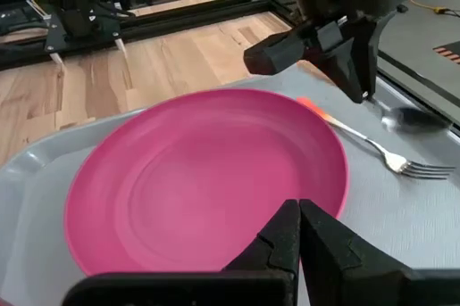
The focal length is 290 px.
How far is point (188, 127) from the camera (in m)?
0.346
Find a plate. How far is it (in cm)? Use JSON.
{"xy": [188, 178], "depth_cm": 29.9}
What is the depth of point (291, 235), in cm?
7.4
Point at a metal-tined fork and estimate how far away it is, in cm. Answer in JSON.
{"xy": [420, 170], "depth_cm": 29.3}
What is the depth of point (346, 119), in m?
0.356
